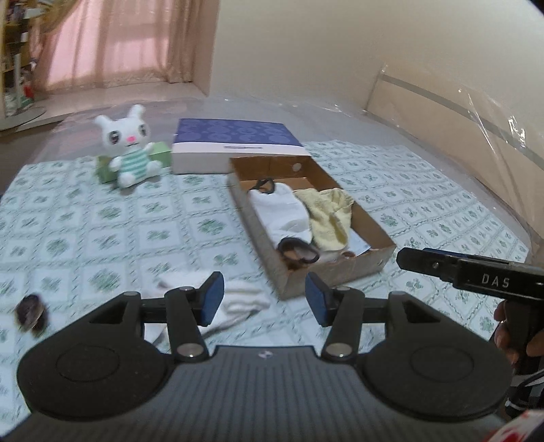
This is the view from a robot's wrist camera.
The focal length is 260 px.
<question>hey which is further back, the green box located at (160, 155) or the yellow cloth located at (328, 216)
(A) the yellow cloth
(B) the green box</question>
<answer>B</answer>
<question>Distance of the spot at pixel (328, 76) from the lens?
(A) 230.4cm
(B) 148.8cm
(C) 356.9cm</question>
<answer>B</answer>
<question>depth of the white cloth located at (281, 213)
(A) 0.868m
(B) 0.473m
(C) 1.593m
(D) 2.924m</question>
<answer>B</answer>
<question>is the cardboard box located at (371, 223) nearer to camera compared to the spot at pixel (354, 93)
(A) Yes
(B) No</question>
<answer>A</answer>
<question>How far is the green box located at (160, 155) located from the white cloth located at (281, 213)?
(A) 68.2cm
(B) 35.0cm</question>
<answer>B</answer>
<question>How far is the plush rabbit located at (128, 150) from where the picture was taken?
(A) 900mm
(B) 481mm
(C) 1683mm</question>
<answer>B</answer>
